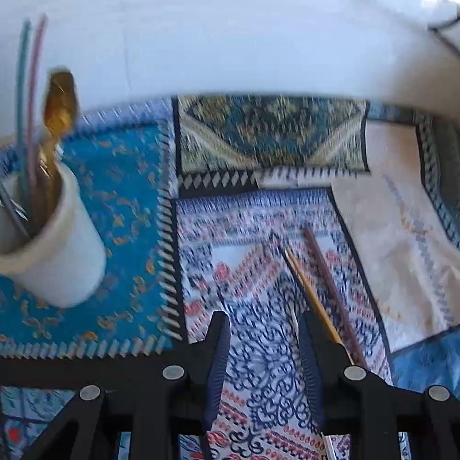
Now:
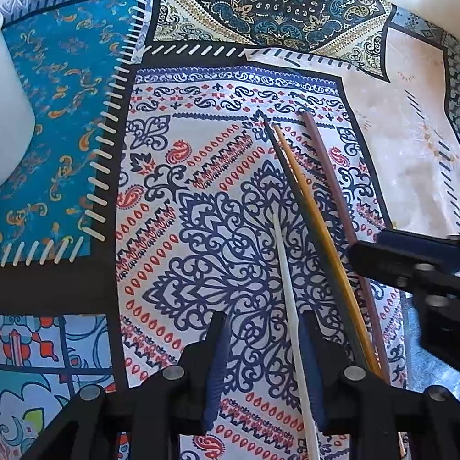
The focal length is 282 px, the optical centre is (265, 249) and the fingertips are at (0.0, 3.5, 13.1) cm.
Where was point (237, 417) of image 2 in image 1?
[279, 443]
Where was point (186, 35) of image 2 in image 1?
[207, 164]
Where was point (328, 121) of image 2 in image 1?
[323, 229]
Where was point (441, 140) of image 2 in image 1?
[416, 217]
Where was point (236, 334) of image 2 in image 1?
[274, 389]
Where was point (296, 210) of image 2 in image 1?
[305, 304]
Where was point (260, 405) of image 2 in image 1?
[294, 434]
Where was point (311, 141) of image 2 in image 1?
[312, 250]
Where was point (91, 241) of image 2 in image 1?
[171, 339]
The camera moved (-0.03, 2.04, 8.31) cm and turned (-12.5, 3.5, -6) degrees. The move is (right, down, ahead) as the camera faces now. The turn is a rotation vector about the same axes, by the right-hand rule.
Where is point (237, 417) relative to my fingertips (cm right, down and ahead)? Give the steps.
In image 1: (279, 443)
Lens distortion: too large to triangulate
Depth by eye ≈ 12.7 cm
Right of the camera ≈ -1.4 cm
Down from the camera ≈ 8.7 cm
Offset = (right, down, depth) - fingertips = (-1.4, 8.7, 12.7) - (0.0, 3.5, 13.1) = (-1.4, 5.2, -0.4) cm
Would closing now pinch that exact spot? no
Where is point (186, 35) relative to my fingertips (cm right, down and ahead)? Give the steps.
In image 1: (207, 164)
Lens distortion: too large to triangulate
Depth by eye ≈ 18.5 cm
Right of the camera ≈ -6.8 cm
Down from the camera ≈ -18.5 cm
Offset = (right, down, depth) - fingertips = (-6.8, -18.5, 18.5) - (0.0, 3.5, 13.1) = (-6.8, -22.0, 5.4) cm
Would closing now pinch that exact spot? no
